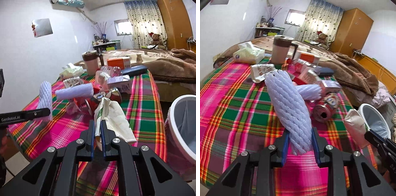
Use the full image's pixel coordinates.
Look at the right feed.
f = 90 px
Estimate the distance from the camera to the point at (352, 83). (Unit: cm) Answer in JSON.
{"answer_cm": 71.5}
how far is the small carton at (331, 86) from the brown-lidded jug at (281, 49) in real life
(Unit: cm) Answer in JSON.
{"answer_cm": 26.8}
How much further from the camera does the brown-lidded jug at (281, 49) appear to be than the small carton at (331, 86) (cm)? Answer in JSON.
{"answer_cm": 9.6}
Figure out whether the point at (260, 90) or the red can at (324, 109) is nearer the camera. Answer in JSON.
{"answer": "red can at (324, 109)"}
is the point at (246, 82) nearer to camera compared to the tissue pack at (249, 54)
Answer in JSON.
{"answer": true}
